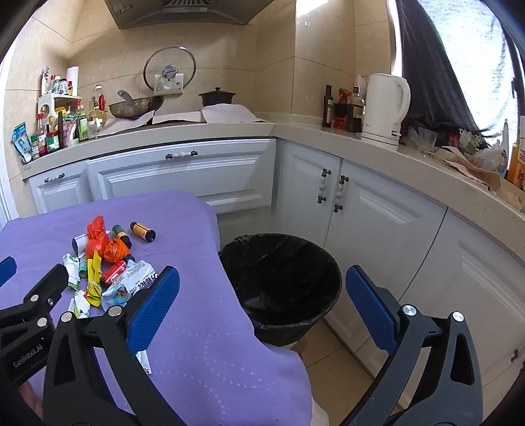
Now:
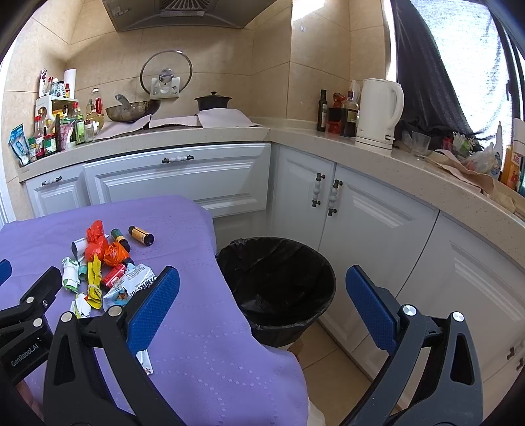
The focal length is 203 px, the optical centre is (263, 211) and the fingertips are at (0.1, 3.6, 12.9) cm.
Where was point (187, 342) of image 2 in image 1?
[187, 342]
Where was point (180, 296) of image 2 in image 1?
[181, 294]
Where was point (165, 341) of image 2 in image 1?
[165, 341]
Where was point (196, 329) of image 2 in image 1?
[197, 328]
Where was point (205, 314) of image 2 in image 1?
[206, 313]
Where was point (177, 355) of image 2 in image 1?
[177, 355]
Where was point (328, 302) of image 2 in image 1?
[334, 301]
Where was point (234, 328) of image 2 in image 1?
[236, 327]
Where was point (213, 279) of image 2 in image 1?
[215, 275]
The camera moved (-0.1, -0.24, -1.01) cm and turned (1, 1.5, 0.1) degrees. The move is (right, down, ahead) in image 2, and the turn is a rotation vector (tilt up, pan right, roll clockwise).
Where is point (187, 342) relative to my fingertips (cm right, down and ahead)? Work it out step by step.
In image 1: (187, 342)
Lens distortion: too large to triangulate
Depth ≈ 18.1 cm
Right of the camera ≈ -8.5 cm
Down from the camera ≈ 14.8 cm
Offset = (right, down, depth) - fingertips = (-8.5, 14.8, 18.1) - (0.1, 3.6, 12.9) = (-8.6, 11.2, 5.2) cm
Would closing now pinch that exact spot? no
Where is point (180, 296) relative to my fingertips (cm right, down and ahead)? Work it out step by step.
In image 1: (181, 294)
Lens distortion: too large to triangulate
Depth ≈ 24.1 cm
Right of the camera ≈ -11.2 cm
Down from the camera ≈ 11.4 cm
Offset = (right, down, depth) - fingertips = (-11.2, 11.4, 24.1) - (0.1, 3.6, 12.9) = (-11.3, 7.8, 11.2) cm
Would closing now pinch that exact spot? no
